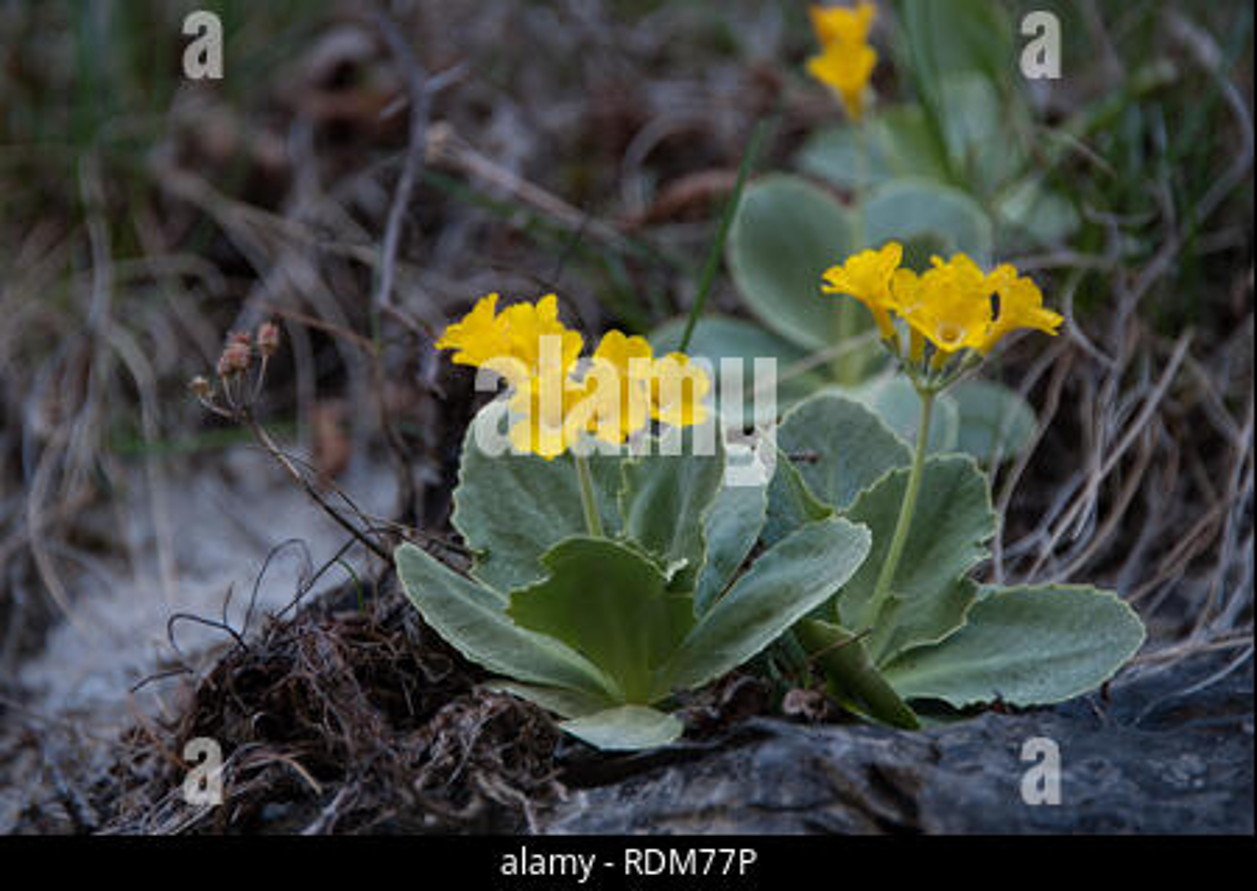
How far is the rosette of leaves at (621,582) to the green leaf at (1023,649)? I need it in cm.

~10.3 cm.

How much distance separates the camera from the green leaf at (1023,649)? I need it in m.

~0.480 m.

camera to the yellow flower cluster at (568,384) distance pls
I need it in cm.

~42.9 cm.

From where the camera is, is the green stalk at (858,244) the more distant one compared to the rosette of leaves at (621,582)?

Yes.

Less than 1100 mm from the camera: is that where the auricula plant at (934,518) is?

Yes.

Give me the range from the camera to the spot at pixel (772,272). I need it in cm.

~68.9 cm.

